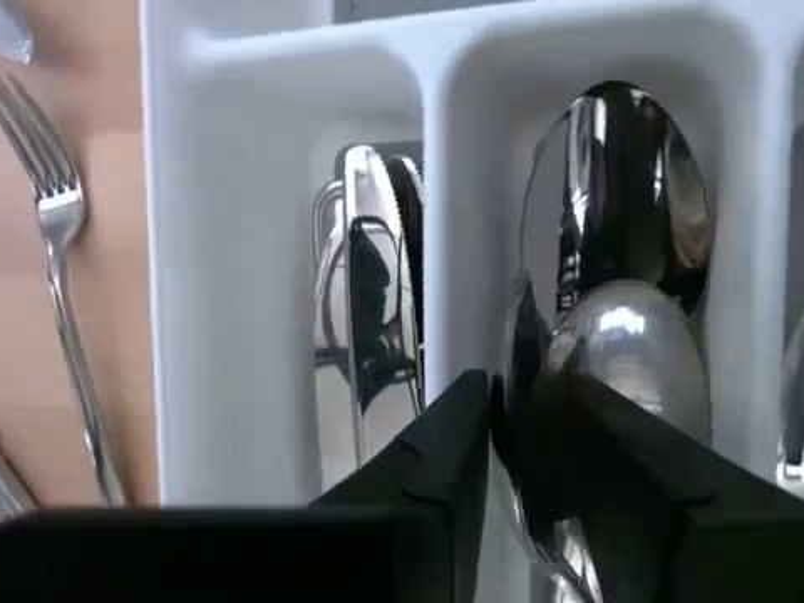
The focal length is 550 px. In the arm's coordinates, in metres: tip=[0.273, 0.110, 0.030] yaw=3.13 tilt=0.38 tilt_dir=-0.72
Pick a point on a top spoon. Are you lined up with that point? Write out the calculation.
Top spoon: at (627, 350)
Going straight down, the gripper lands at: (533, 392)
Offset right in the image: about 0.018 m
Offset up in the image: about 0.010 m
Image right, in the arm's axes = (cos(yaw), sin(yaw)) = (cos(3.13), sin(3.13)) = (-1.000, 0.012)
Image up, in the arm's axes = (-sin(yaw), cos(yaw)) = (-0.012, -1.000)
Move = offset right * image right + offset up * image up = 0.018 * (-1.000, 0.012) + 0.010 * (-0.012, -1.000) = (-0.018, -0.010) m
New position = tip + move = (0.273, 0.110) + (-0.018, -0.010) = (0.255, 0.100) m
Length of the move = sqrt((-0.018)^2 + (-0.010)^2) = 0.021 m
Lined up (within 0.02 m)? 0.021 >= 0.02, so no
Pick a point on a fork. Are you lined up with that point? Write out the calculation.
Fork: at (56, 252)
Going straight down, the gripper lands at: (533, 392)
Offset right in the image: about -0.174 m
Offset up in the image: about 0.026 m
Image right, in the arm's axes = (cos(yaw), sin(yaw)) = (cos(3.13), sin(3.13)) = (-1.000, 0.012)
Image up, in the arm's axes = (-sin(yaw), cos(yaw)) = (-0.012, -1.000)
Move = offset right * image right + offset up * image up = -0.174 * (-1.000, 0.012) + 0.026 * (-0.012, -1.000) = (0.174, -0.028) m
New position = tip + move = (0.273, 0.110) + (0.174, -0.028) = (0.447, 0.082) m
Length of the move = sqrt(0.174^2 + (-0.028)^2) = 0.176 m
Lined up (within 0.02 m)? 0.176 >= 0.02, so no
